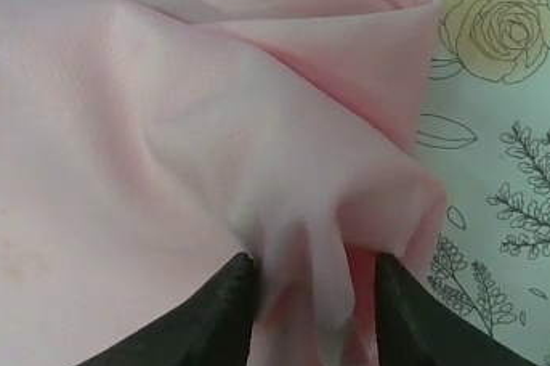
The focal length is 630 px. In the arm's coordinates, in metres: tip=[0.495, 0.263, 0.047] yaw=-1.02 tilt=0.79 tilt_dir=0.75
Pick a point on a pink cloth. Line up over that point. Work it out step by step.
Pink cloth: pixel (72, 103)
Going straight down, the gripper lands at: (312, 267)
Offset right in the image: about -0.060 m
Offset up in the image: about 0.038 m
Image right, in the arm's axes = (cos(yaw), sin(yaw)) = (cos(-1.02), sin(-1.02)) = (0.523, -0.852)
Image up, in the arm's axes = (-sin(yaw), cos(yaw)) = (0.852, 0.523)
Move = offset right * image right + offset up * image up = -0.060 * (0.523, -0.852) + 0.038 * (0.852, 0.523) = (0.001, 0.071) m
Goal = tip + move = (0.495, 0.263) + (0.001, 0.071) = (0.496, 0.334) m
Distance to move = sqrt(0.001^2 + 0.071^2) = 0.071 m
Already lined up (within 0.02 m)? 0.071 >= 0.02, so no
